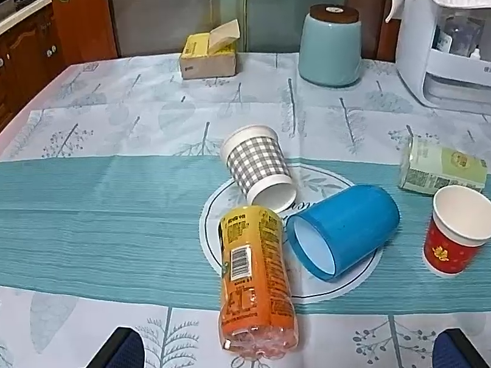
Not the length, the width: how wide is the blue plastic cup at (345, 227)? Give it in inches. Around 2.6 inches
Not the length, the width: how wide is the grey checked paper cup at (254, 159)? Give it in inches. Around 2.3 inches
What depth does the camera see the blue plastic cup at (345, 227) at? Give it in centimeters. Around 33.5 centimeters
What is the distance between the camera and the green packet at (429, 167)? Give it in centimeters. Around 40.8 centimeters
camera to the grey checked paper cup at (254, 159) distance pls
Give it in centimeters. Around 39.1 centimeters
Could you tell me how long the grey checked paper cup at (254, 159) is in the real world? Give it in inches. Around 4.0 inches
